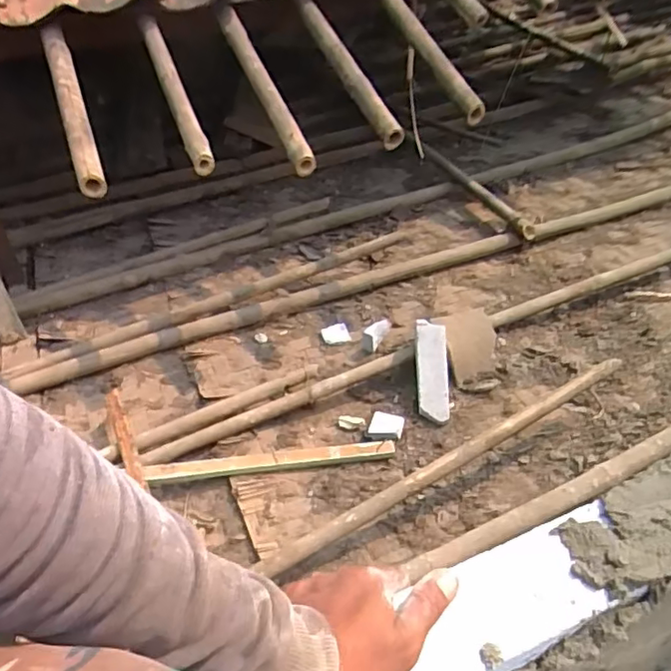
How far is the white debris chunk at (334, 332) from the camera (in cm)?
166.8
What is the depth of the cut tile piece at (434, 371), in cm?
146.5
